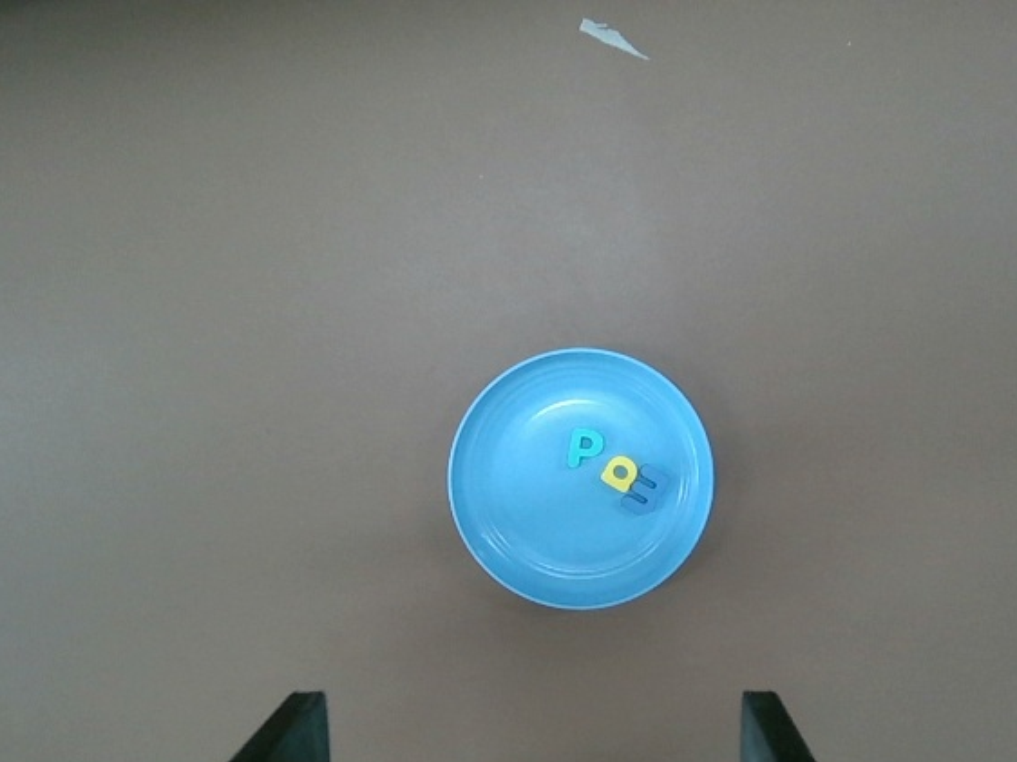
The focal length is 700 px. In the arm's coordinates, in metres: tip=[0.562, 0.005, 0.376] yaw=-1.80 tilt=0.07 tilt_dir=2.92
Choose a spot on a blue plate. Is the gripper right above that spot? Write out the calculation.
Blue plate: pixel (581, 457)
Where the gripper would land: (567, 446)
Gap right in the picture: about 0.011 m
Gap up in the picture: about -0.009 m
Picture right, in the arm's axes = (cos(yaw), sin(yaw)) = (cos(-1.80), sin(-1.80)) = (-0.227, -0.974)
Picture up, in the arm's axes = (-sin(yaw), cos(yaw)) = (0.974, -0.227)
Move = gap right * picture right + gap up * picture up = 0.011 * (-0.227, -0.974) + (-0.009) * (0.974, -0.227) = (-0.011, -0.009) m
New position = tip + move = (0.562, 0.005) + (-0.011, -0.009) = (0.551, -0.004) m
Length of the move = sqrt((-0.011)^2 + (-0.009)^2) = 0.014 m
Lined up (within 0.02 m)? 0.014 < 0.02, so yes
